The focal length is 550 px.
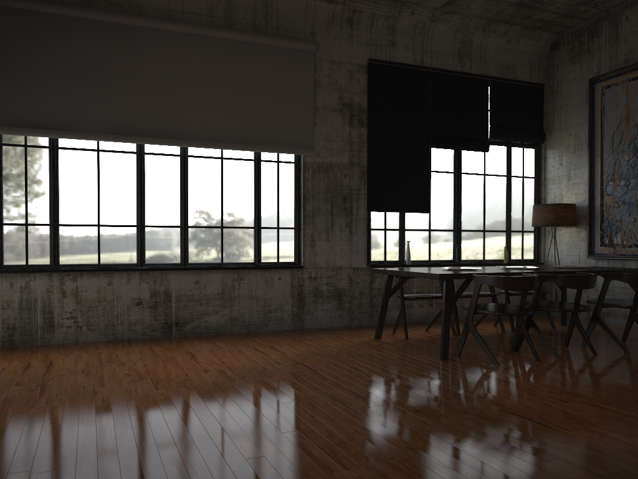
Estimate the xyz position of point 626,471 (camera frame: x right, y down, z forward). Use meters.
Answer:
(1.80, 1.26, 3.24)

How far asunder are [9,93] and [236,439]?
5.82m

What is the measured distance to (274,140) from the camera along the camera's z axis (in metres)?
8.46

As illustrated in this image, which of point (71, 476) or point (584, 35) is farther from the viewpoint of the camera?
point (584, 35)

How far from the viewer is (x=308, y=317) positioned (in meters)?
8.78

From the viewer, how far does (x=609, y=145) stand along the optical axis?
9.23 meters

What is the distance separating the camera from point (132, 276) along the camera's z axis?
7745 mm

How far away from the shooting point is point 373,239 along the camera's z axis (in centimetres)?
932

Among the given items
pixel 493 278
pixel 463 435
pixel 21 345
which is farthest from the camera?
pixel 21 345

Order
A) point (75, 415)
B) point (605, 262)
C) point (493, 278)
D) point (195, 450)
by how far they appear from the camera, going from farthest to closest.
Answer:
point (605, 262)
point (493, 278)
point (75, 415)
point (195, 450)

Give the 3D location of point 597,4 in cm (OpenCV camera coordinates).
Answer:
(455, -414, 903)

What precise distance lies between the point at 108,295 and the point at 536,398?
18.4 ft

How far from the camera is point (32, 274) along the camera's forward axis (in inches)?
286

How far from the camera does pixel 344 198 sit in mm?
8987

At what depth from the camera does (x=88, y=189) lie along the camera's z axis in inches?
299

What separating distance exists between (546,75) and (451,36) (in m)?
2.25

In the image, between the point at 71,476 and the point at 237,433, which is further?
the point at 237,433

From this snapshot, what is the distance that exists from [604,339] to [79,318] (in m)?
7.30

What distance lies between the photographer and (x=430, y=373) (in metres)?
5.73

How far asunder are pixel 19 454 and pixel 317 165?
20.5ft

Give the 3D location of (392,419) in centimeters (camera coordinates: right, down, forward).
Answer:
(56, 123, 421)

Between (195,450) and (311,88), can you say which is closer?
(195,450)

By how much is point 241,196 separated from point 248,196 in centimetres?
12
